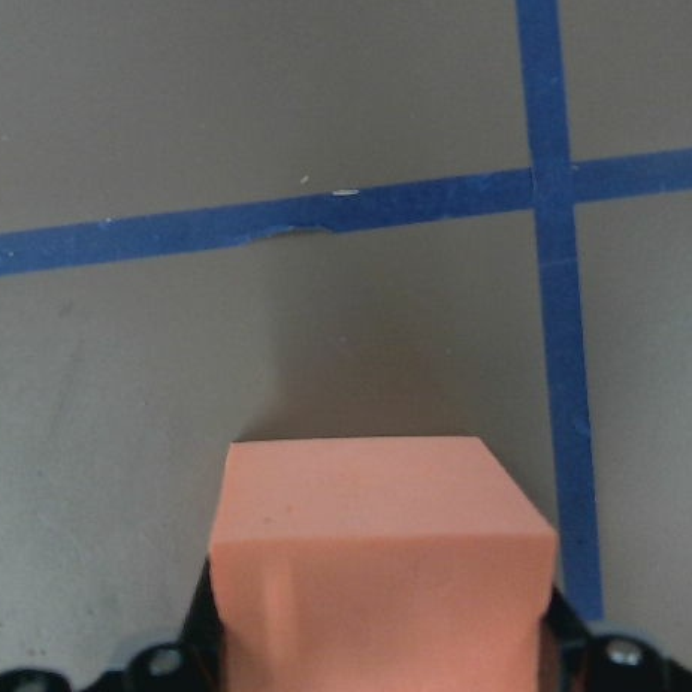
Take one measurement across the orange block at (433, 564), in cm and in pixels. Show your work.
True span ≈ 5.9 cm
Edges: (211, 564), (555, 564)
Span in pixels = 555 - 211 = 344 px
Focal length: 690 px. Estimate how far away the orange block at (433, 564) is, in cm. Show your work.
Depth = focal length · true span / span in pixels = 690 · 5.9 / 344 = 11.8 cm
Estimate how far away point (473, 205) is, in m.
0.168
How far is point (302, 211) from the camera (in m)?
0.167
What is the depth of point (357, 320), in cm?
17.1
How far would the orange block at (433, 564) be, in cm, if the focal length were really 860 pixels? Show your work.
Depth = focal length · true span / span in pixels = 860 · 5.9 / 344 = 14.8 cm
